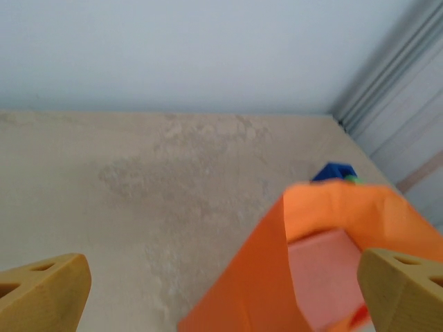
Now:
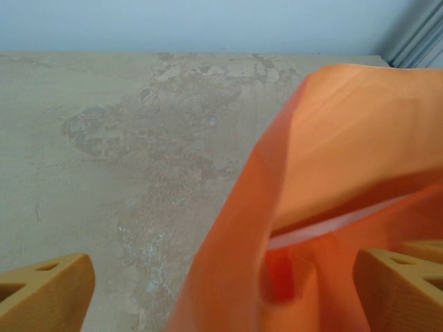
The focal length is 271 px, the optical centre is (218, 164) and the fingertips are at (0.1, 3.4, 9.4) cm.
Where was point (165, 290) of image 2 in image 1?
[180, 294]
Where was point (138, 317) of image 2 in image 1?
[164, 311]
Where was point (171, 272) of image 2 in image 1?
[183, 281]
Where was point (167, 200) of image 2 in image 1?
[177, 231]
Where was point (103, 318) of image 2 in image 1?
[140, 312]
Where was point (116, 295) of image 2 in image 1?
[148, 296]
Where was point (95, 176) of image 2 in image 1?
[126, 212]
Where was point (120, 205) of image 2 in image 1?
[145, 234]
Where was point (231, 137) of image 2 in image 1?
[221, 183]
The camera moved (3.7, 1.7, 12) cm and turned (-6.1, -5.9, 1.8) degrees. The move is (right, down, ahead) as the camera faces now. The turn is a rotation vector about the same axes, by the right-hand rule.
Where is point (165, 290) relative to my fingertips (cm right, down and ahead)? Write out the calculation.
Same point in image 1: (180, 294)
Lens distortion: small
Corrected for the turn = (180, 294) rotated by (6.1, 5.9, -1.8) degrees = (213, 260)
Shift in x = 213 − 165 = 48 px
Pixels from centre = 213 − 218 = -5 px
Depth = (focal length × move right − pixels from centre × move ahead) / shift = (271 × 3.7 − (-5) × 12) / 48 = (1002.7 − (-60)) / 48 = 1062.7 / 48 = 22.1 cm
Right of the camera = (x − centre x) × depth / focal length = (165 − 218) × 22.1 / 271 = -4.3 cm
Down from the camera = (y − centre y) × depth / focal length = (290 − 164) × 22.1 / 271 = 10.3 cm
Offset = (right, down, depth) − fingertips = (-4.3, 10.3, 22.1) − (0.1, 3.4, 9.4) = (-4.4, 6.9, 12.7) cm
Between the fingers? no
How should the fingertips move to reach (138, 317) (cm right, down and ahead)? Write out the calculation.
Same point in image 1: (164, 311)
Lens distortion: small
Corrected for the turn = (164, 311) rotated by (6.1, 5.9, -1.8) degrees = (198, 275)
Shift in x = 198 − 138 = 60 px
Pixels from centre = 198 − 218 = -20 px
Depth = (focal length × move right − pixels from centre × move ahead) / shift = (271 × 3.7 − (-20) × 12) / 60 = (1002.7 − (-240)) / 60 = 1242.7 / 60 = 20.7 cm
Right of the camera = (x − centre x) × depth / focal length = (138 − 218) × 20.7 / 271 = -6.1 cm
Down from the camera = (y − centre y) × depth / focal length = (317 − 164) × 20.7 / 271 = 11.7 cm
Offset = (right, down, depth) − fingertips = (-6.1, 11.7, 20.7) − (0.1, 3.4, 9.4) = (-6.2, 8.3, 11.3) cm
Between the fingers? no
